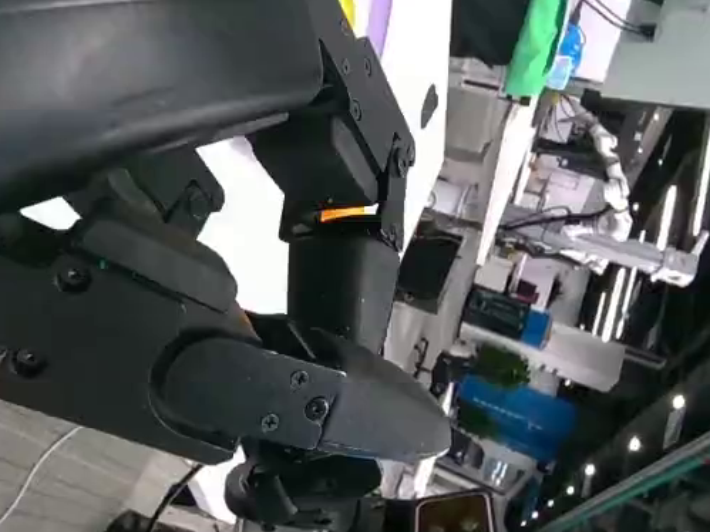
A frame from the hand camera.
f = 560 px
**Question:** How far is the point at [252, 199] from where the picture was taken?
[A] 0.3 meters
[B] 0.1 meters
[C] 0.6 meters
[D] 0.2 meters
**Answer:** [A] 0.3 meters

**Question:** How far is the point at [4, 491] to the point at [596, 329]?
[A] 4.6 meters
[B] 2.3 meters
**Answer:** [A] 4.6 meters

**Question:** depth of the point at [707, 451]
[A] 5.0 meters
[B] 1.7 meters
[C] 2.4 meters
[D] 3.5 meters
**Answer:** [D] 3.5 meters

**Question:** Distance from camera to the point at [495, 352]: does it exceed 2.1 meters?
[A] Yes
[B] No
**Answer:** [A] Yes

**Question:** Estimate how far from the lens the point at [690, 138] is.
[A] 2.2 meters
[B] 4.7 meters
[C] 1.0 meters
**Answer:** [B] 4.7 meters

